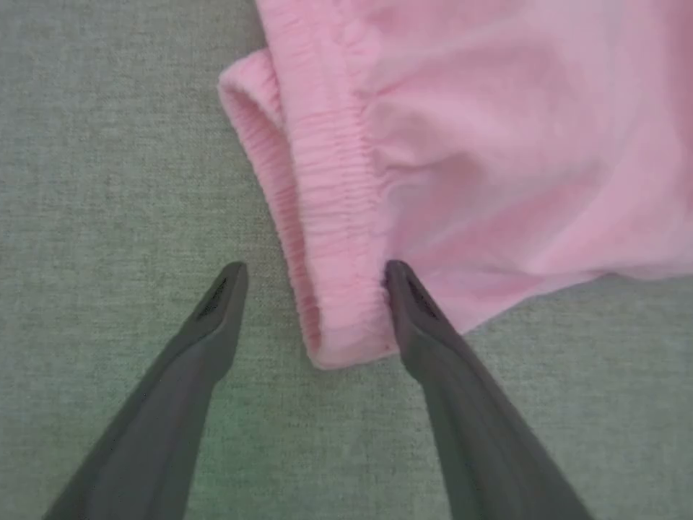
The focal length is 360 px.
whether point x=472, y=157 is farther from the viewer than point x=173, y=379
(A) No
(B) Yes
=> (B) Yes
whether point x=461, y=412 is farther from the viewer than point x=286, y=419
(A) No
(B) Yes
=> (A) No
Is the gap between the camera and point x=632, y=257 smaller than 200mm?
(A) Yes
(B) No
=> (A) Yes
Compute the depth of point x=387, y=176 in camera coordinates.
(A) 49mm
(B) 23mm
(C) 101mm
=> (C) 101mm
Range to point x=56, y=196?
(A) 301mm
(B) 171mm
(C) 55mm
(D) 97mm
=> (D) 97mm
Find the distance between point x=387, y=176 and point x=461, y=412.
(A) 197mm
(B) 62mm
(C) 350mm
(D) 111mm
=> (B) 62mm
